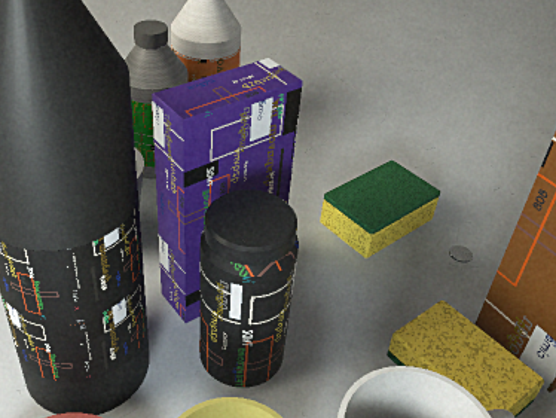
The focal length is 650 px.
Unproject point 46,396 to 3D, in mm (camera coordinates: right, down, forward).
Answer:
(-151, 122, 418)

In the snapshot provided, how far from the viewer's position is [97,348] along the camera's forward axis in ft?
1.278

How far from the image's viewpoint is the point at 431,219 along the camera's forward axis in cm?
61.2

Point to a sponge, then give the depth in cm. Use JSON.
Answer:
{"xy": [466, 359], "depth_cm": 46.2}

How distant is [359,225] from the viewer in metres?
0.554

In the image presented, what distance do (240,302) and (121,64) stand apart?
6.35 inches

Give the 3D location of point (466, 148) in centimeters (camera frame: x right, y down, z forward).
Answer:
(20.3, -6.7, 71.2)

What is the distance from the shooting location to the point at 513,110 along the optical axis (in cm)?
78.0

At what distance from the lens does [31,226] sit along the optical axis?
1.041ft

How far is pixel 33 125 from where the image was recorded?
0.279 metres

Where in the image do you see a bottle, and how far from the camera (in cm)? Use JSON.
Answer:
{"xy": [52, 168], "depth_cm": 29.7}

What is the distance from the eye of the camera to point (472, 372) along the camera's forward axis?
45.4 centimetres

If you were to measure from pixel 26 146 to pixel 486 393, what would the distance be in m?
0.333

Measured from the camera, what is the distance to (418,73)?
835mm
